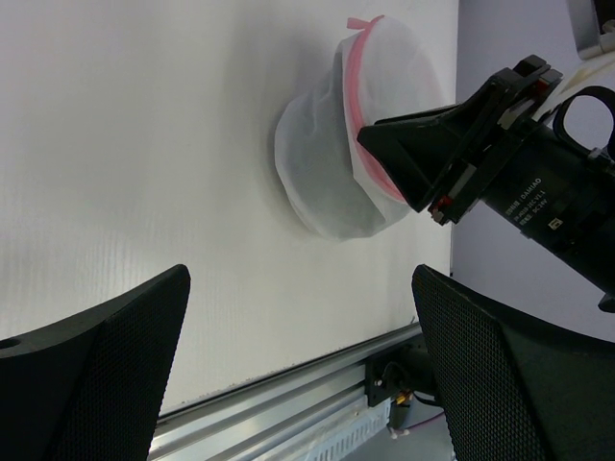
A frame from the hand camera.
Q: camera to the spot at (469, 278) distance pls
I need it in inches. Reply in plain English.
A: Its depth is about 32.5 inches.
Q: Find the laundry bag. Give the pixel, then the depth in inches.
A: (322, 173), 13.1 inches
